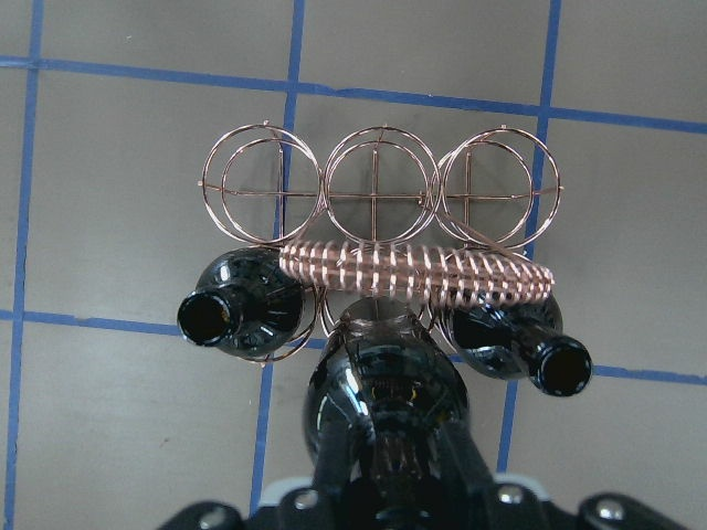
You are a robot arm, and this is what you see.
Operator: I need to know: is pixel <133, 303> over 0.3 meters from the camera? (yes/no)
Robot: yes
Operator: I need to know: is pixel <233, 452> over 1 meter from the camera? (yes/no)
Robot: no
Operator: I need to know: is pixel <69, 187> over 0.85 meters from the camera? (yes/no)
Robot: no
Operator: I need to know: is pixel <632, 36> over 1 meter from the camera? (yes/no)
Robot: no
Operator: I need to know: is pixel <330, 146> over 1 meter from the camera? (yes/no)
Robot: no
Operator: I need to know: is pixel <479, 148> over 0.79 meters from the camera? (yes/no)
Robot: no
